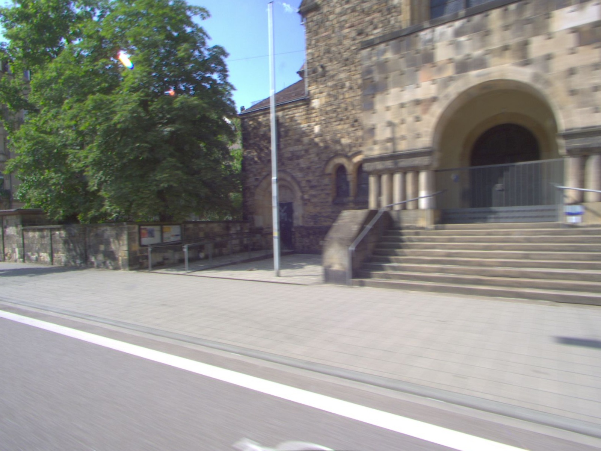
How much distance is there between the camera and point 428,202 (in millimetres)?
10266

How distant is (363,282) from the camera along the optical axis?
877 centimetres

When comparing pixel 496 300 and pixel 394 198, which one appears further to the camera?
pixel 394 198

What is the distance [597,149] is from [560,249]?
252 cm

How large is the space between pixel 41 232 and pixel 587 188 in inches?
844

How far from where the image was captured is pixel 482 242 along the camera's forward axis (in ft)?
29.5

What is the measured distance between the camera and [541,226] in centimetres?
884

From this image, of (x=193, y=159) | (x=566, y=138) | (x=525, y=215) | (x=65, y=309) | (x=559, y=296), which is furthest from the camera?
(x=193, y=159)

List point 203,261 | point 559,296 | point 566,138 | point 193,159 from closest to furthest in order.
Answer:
1. point 559,296
2. point 566,138
3. point 203,261
4. point 193,159

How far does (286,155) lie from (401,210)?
824 centimetres

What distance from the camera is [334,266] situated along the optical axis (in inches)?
363

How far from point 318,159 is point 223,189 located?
4438 millimetres

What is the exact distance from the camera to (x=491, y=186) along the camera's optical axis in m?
12.2

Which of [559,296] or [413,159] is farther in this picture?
[413,159]

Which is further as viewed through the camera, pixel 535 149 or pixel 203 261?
pixel 203 261

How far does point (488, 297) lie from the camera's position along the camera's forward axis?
713 centimetres

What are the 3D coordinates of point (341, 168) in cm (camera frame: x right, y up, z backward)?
(186, 247, -1667)

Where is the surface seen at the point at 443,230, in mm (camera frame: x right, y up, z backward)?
(3942, -142, -10007)

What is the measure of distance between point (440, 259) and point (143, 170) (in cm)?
1054

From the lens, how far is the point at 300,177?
17319 millimetres

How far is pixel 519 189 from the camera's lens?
391 inches

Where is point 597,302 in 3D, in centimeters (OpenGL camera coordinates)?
(518, -129, -620)

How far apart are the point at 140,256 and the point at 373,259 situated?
9.14m
